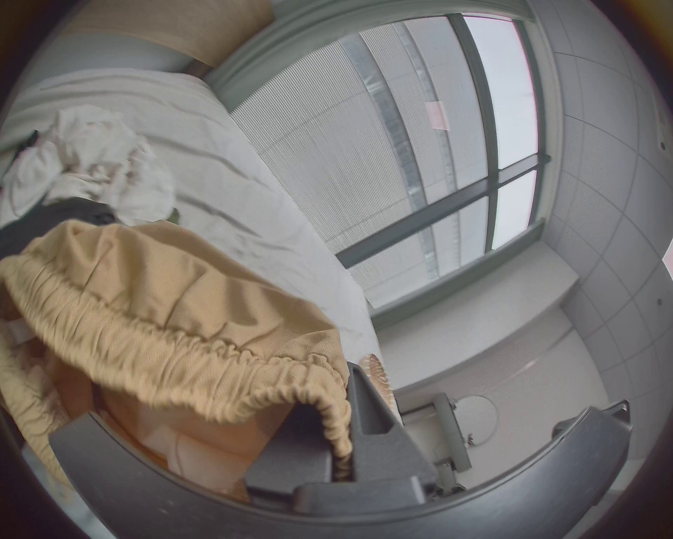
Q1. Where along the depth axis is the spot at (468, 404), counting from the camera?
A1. 1.7 metres

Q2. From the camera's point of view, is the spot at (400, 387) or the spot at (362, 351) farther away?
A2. the spot at (400, 387)

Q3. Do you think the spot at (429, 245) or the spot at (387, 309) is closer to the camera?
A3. the spot at (429, 245)

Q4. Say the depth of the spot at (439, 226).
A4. 1.5 metres

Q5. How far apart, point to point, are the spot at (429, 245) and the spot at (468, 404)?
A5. 2.1 metres

